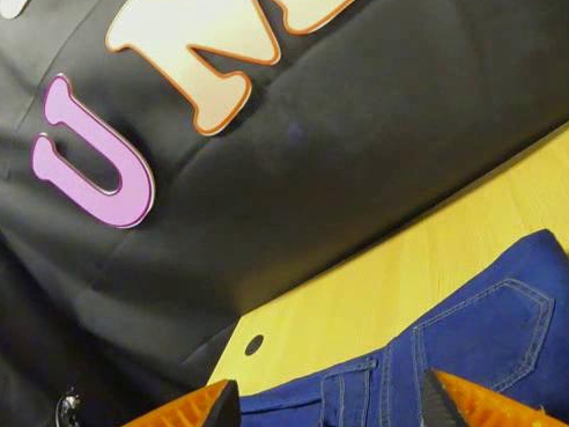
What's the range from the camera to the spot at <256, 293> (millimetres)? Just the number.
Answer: 725
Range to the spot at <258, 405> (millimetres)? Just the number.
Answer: 467
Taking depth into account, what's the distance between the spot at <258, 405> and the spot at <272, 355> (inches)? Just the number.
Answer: 4.4
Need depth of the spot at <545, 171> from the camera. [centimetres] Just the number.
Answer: 38.3
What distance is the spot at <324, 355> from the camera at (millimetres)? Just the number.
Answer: 461
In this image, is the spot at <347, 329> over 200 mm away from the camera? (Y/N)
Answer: Y
